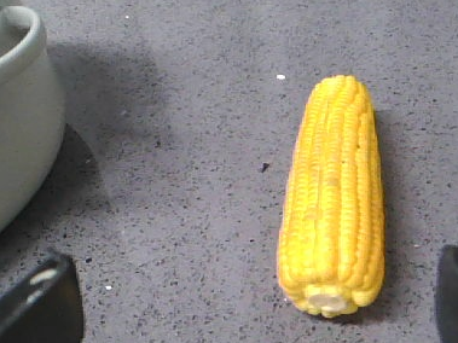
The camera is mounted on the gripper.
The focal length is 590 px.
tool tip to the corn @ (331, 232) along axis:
14.1cm
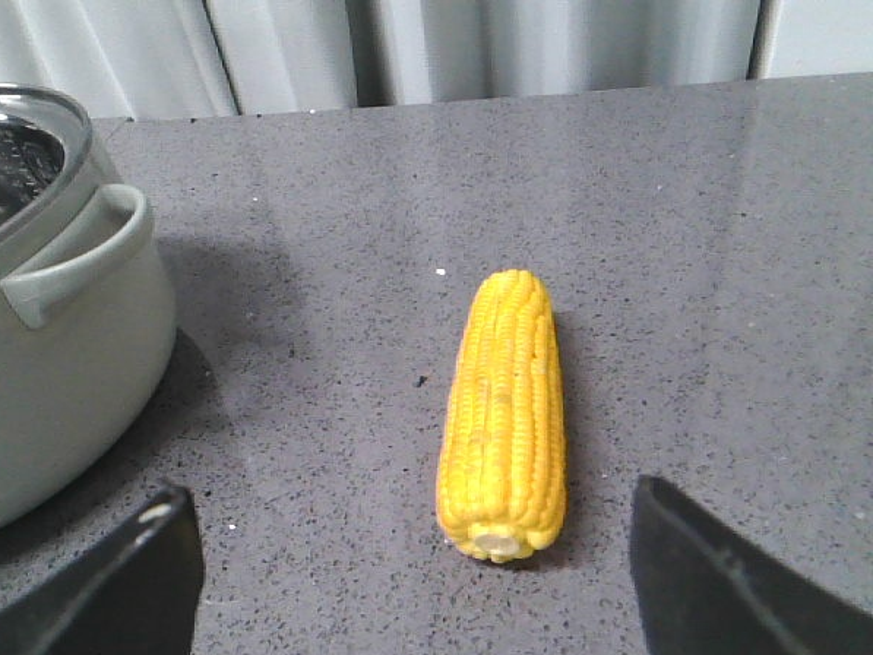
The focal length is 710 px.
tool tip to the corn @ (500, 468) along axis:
13.8cm
